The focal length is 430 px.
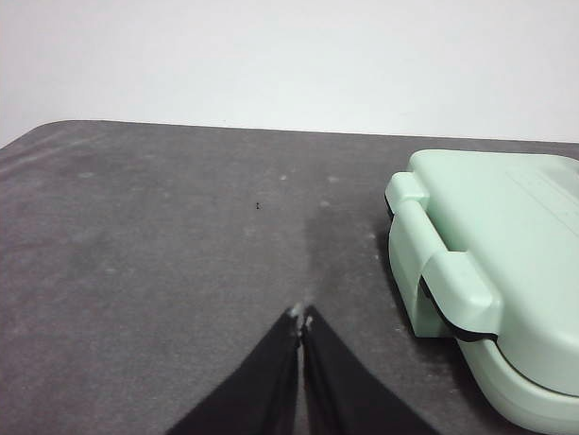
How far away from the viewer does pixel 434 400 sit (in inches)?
10.18

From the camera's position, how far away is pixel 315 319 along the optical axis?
10.7 cm

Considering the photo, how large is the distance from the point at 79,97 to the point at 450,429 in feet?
2.240

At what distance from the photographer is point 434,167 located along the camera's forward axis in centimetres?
36.0

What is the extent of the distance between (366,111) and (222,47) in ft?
0.814

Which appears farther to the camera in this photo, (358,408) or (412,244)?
(412,244)

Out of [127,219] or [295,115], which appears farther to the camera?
[295,115]

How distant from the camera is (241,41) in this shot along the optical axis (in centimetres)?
64.8

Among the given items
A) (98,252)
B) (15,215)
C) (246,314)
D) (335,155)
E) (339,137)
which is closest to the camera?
(246,314)

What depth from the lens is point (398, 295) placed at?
34.6cm

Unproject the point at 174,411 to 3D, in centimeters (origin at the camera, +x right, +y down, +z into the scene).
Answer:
(-6.5, 11.0, 24.6)

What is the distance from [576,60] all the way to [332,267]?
591 millimetres

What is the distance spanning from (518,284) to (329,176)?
348mm

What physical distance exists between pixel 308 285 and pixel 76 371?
17.3cm

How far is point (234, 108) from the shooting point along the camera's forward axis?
27.46 inches

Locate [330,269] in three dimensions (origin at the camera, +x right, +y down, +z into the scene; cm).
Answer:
(3.5, 4.6, 37.3)

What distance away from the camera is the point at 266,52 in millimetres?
657

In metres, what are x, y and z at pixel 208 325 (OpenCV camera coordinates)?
(-0.058, 0.077, 0.307)

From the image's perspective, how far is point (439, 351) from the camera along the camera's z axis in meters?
0.294

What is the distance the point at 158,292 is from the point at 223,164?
271mm

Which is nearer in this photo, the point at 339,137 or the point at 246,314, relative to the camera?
the point at 246,314

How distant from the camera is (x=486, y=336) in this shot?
0.740ft

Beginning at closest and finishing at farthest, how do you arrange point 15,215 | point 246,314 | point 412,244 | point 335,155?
1. point 412,244
2. point 246,314
3. point 15,215
4. point 335,155
